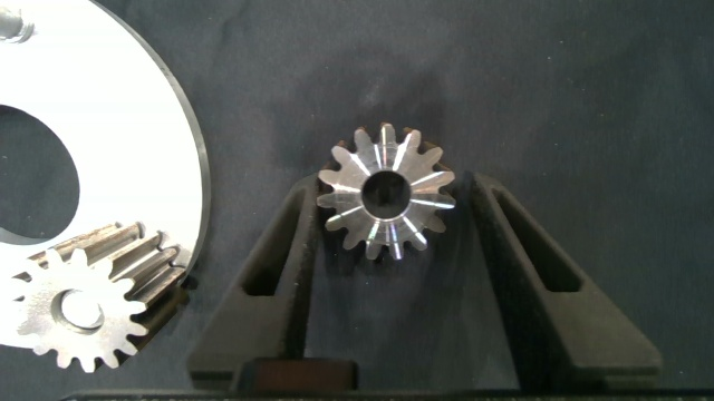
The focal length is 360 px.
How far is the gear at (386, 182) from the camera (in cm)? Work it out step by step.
Real size ≈ 3.7 cm
Opposite edges: (386, 124), (386, 245)
Apparent size = 245 - 124 = 121 px
Depth = focal length × real size / apparent size = 360 × 3.7 / 121 = 11.0 cm
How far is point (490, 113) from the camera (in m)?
0.13
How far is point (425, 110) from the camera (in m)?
0.13
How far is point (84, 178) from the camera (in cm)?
12.7
